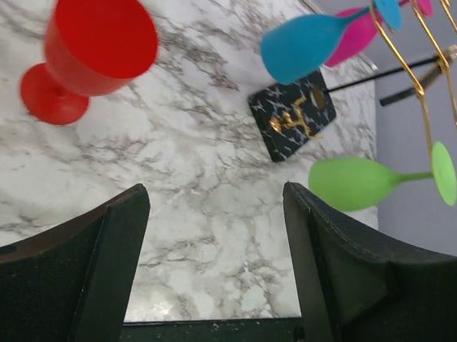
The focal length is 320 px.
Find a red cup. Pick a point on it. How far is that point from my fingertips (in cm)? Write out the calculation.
Where the fingertips would meet: pixel (215, 189), depth ~ 14.9 cm
Red cup: pixel (100, 42), depth ~ 25.0 cm
Forward = object depth - fingertip depth = 25.0 - 14.9 = 10.1 cm
Right of the fingertips ~ -9.4 cm
Down from the fingertips ~ -10.2 cm
Straight-line distance = sqrt(forward**2 + right**2 + down**2) = sqrt(10.1**2 + (-9.4)**2 + (-10.2)**2) = 17.2 cm
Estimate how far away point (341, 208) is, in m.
0.447
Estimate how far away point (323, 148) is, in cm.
74.4
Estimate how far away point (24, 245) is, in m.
0.079
